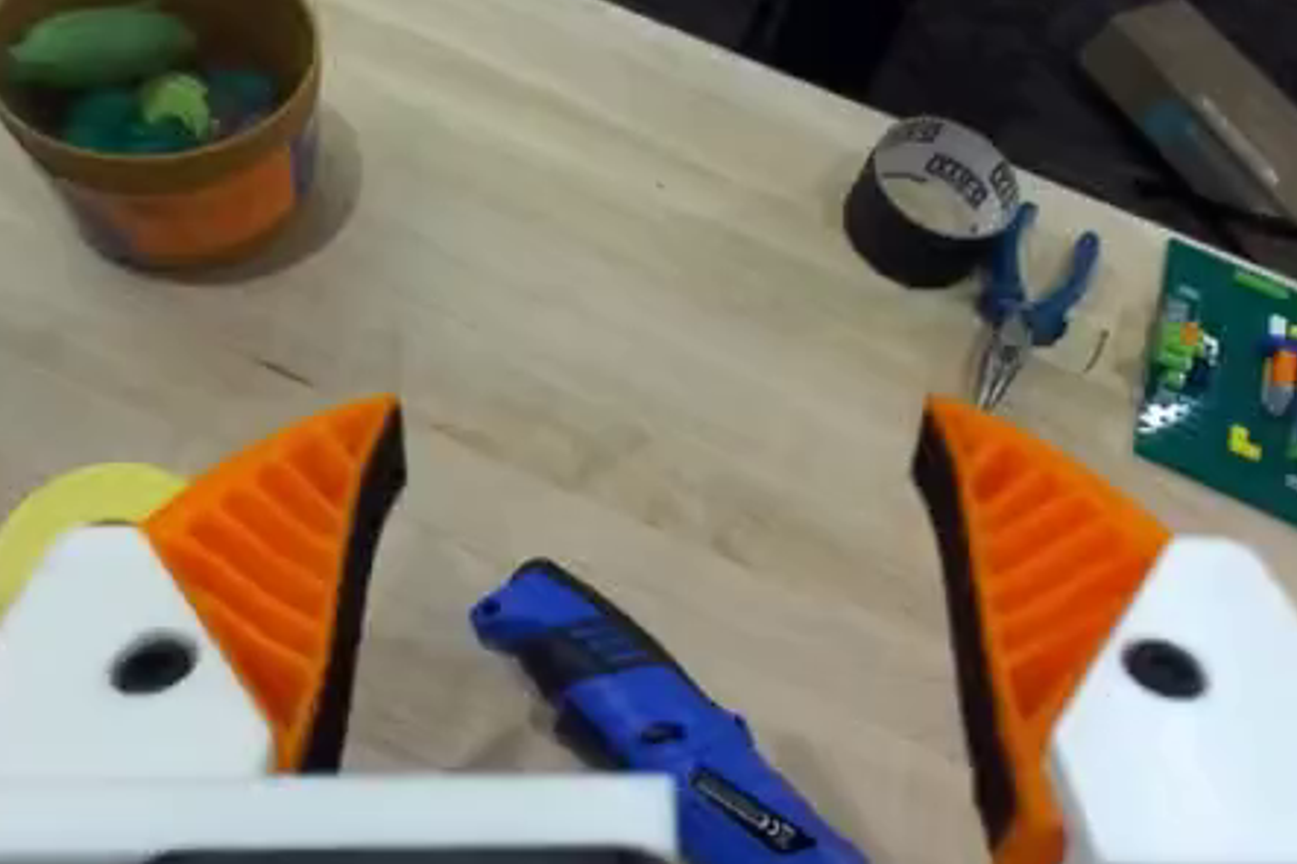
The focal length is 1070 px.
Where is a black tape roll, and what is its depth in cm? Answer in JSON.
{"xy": [926, 244], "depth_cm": 56.6}
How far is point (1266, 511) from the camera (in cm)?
56.0
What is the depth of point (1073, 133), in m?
1.859
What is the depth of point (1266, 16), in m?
2.135
